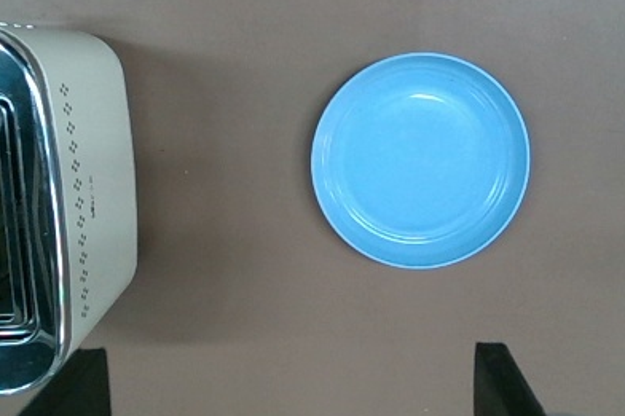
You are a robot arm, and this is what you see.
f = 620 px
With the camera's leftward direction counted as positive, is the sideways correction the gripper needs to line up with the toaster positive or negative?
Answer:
positive
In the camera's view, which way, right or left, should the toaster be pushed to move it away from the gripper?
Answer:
left
